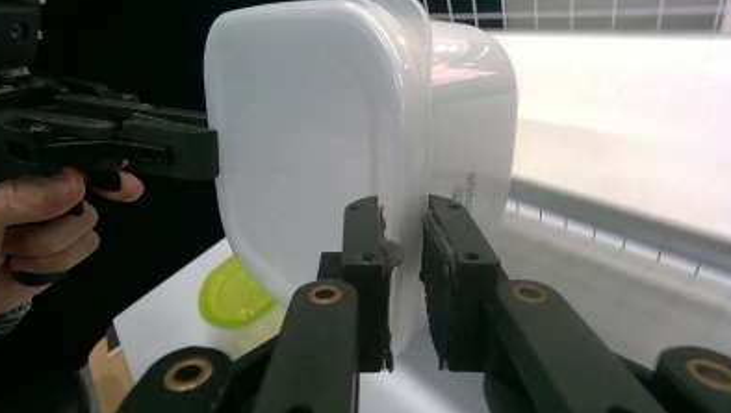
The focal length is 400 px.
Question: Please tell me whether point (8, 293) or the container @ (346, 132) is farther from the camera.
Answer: Point (8, 293)

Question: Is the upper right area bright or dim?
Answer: The upper right area is very bright, looking almost washed out.

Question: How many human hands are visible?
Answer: One human hand is visible, at the left edge.

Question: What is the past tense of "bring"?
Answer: The past tense of "bring" is "brought".

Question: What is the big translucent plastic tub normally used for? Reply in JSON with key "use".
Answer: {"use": "storing food or other items"}

